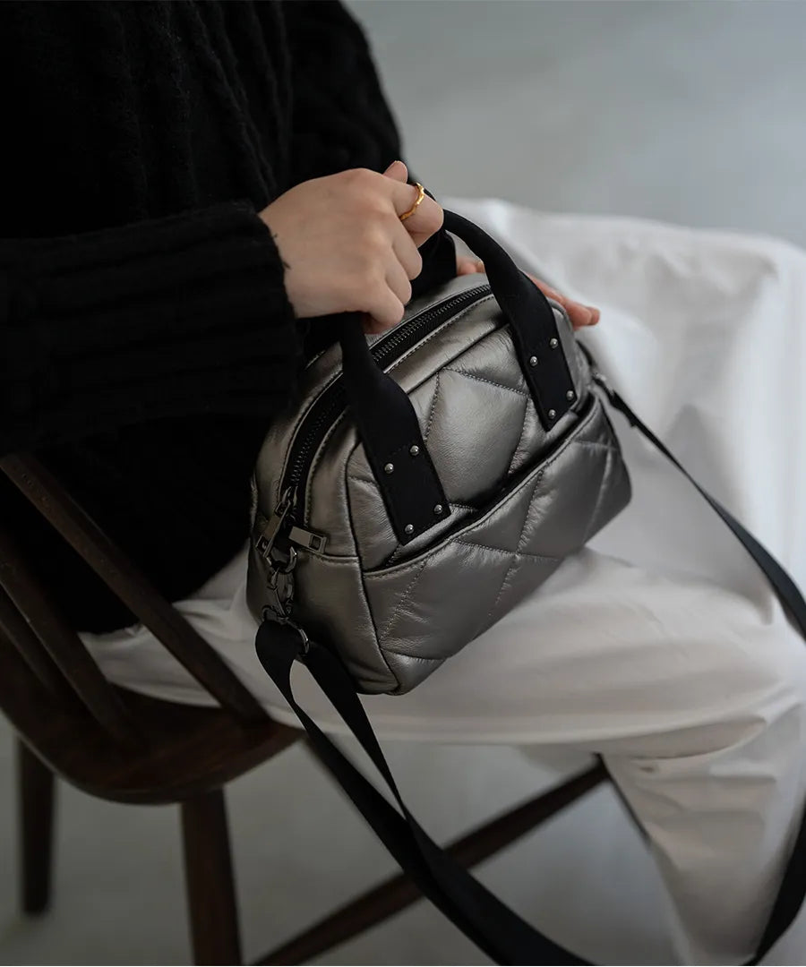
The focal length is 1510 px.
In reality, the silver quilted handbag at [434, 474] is 20.8 cm wide.
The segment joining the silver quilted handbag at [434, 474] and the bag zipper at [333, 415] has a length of 6.0 cm.
